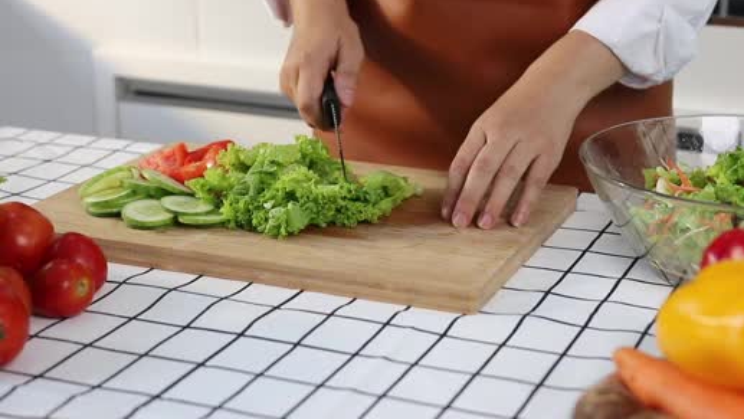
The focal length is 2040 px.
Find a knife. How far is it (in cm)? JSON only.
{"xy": [333, 115], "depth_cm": 165.0}
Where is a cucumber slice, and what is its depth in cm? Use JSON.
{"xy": [110, 206], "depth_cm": 156.2}
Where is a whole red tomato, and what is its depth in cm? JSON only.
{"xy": [62, 288], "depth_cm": 135.6}
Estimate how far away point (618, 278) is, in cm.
145.8
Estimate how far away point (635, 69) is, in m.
1.682
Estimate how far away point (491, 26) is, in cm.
176.3
